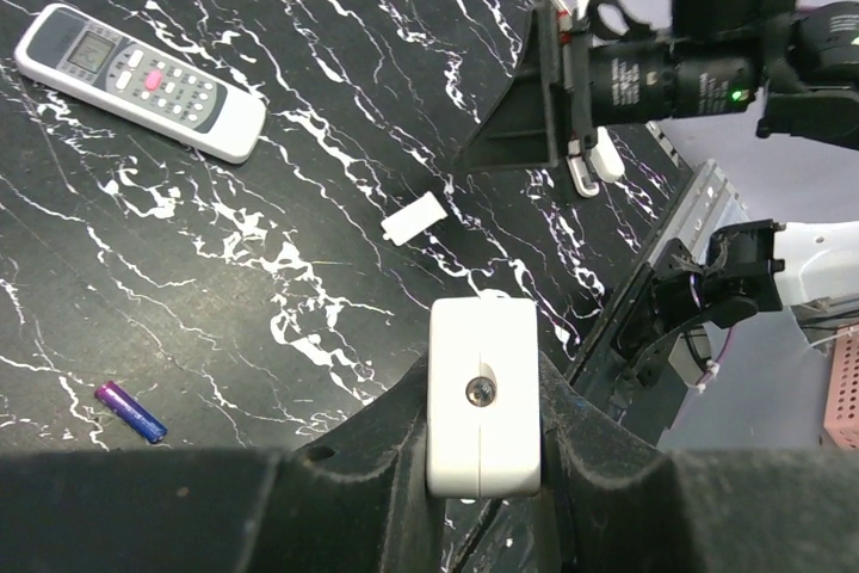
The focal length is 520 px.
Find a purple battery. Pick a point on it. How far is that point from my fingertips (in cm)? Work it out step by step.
Where the fingertips would meet: pixel (488, 353), depth ≈ 14.9 cm
Purple battery: pixel (110, 394), depth ≈ 28.5 cm
Forward = object depth - fingertip depth = 28.5 - 14.9 = 13.6 cm
Right of the fingertips ≈ -21.3 cm
Down from the fingertips ≈ 4.0 cm
Distance = sqrt(forward^2 + right^2 + down^2) = sqrt(13.6^2 + (-21.3)^2 + 4.0^2) = 25.6 cm
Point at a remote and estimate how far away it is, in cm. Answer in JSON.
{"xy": [79, 56], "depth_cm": 31.7}
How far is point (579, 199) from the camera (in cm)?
57.4
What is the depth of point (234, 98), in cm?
36.5
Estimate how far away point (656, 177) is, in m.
0.677
